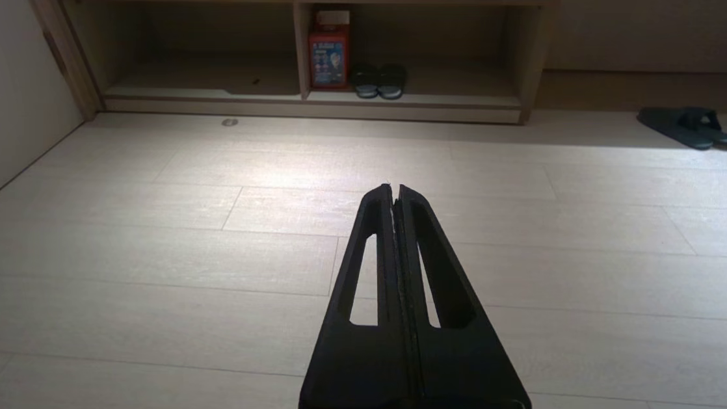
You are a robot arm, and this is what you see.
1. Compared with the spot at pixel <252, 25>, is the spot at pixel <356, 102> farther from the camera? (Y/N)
N
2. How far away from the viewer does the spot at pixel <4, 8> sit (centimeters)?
about 127 cm
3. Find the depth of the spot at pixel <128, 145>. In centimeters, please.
about 146 cm
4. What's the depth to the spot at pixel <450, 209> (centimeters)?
about 120 cm
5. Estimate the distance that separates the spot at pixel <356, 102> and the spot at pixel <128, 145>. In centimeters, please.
about 82 cm
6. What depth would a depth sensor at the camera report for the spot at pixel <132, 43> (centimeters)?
about 178 cm
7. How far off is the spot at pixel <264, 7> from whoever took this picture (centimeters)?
about 183 cm
